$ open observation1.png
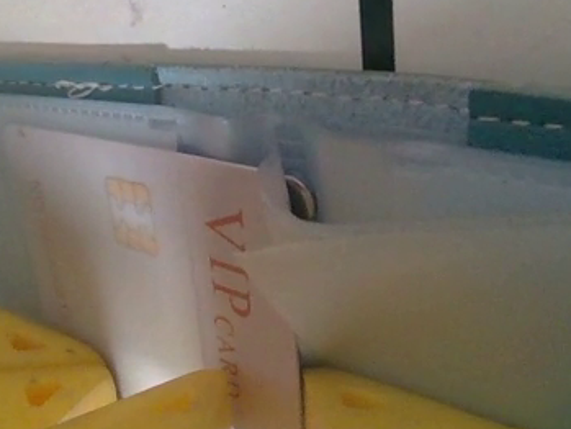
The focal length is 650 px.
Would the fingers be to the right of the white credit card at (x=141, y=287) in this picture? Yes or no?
yes

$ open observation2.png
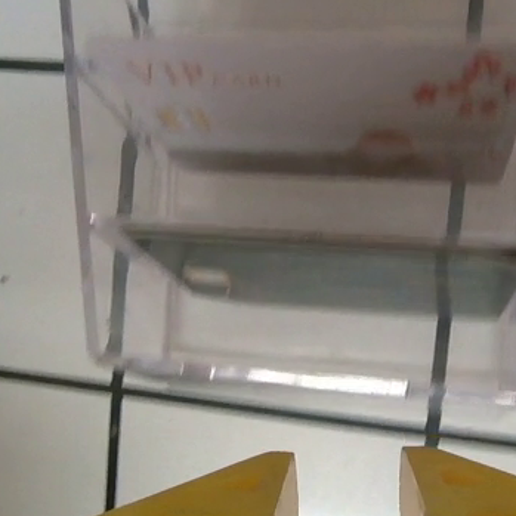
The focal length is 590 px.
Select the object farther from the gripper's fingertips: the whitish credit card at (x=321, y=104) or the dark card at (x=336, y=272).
the whitish credit card

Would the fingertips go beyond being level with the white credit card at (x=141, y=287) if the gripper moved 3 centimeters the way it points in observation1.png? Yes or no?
yes

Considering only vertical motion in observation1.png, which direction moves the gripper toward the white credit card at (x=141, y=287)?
up

